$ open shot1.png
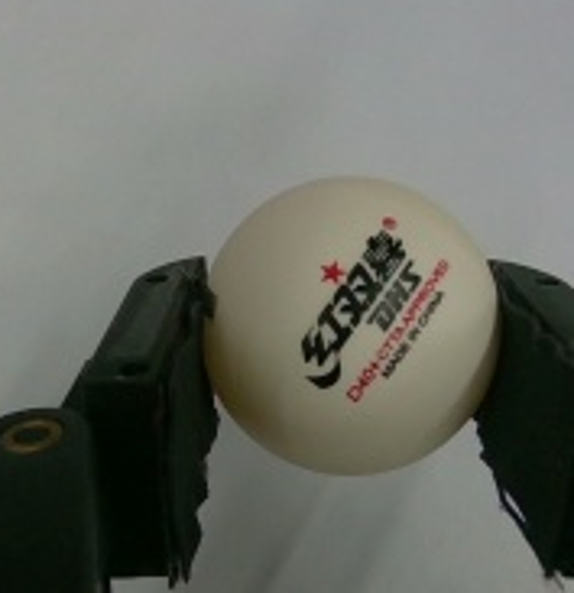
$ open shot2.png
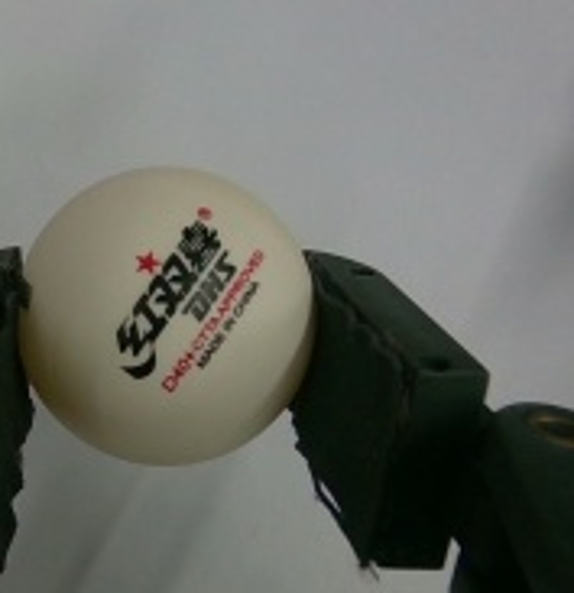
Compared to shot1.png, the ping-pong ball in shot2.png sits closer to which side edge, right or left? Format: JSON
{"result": "left"}
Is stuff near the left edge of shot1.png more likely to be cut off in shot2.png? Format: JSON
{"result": "yes"}
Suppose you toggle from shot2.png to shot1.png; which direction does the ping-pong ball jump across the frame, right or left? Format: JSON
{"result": "right"}
